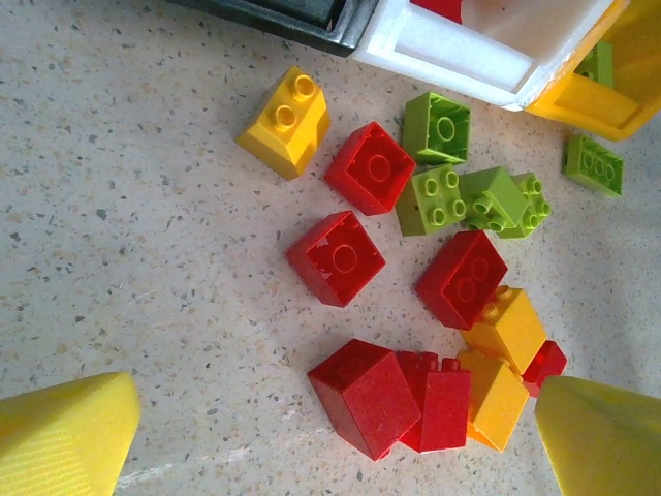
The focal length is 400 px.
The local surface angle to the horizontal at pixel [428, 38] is 38°.
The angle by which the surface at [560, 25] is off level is 88°.
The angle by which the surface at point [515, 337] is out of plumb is 90°.
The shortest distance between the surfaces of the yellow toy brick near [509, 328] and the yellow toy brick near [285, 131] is 13 centimetres.
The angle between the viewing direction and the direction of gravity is 30°.
